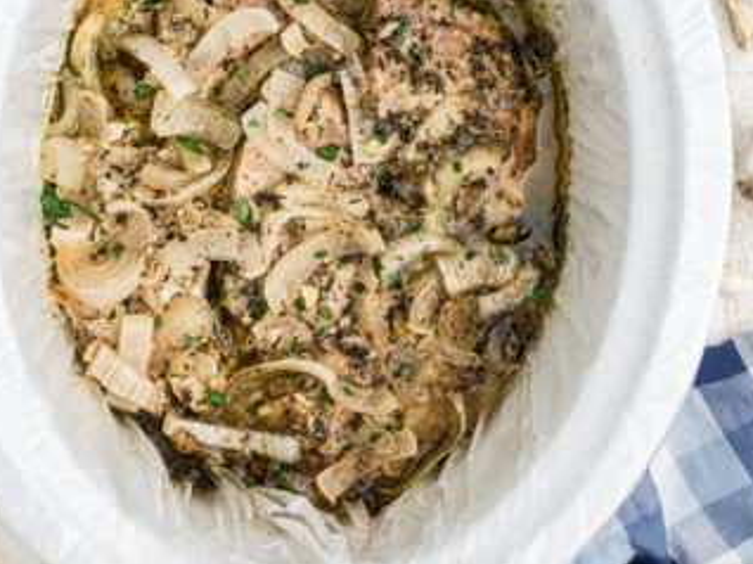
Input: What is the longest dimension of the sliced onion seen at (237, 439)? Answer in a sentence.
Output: The longest measurement of the sliced onion seen at (237, 439) is around 0.052 m.
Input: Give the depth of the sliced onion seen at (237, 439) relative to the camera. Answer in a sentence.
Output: The estimated depth of the sliced onion seen at (237, 439) from the camera is 0.642 m.
